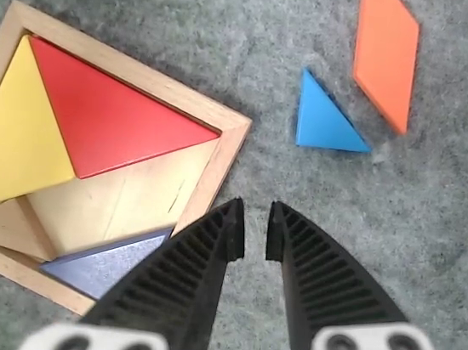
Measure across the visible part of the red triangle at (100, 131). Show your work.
Real span ≈ 4.7 cm
Opposite edges: (77, 176), (126, 85)
Apparent span = √((126 − 77)² + (176 − 85)²) = 103 px
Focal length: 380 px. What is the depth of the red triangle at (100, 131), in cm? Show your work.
Depth = focal length × real span / apparent span = 380 × 4.7 / 103 = 17.3 cm
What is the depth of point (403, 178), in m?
0.18
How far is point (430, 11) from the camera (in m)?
0.17
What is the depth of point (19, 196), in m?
0.18
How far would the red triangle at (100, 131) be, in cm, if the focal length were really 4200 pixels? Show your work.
Depth = focal length × real span / apparent span = 4200 × 4.7 / 103 = 191.7 cm
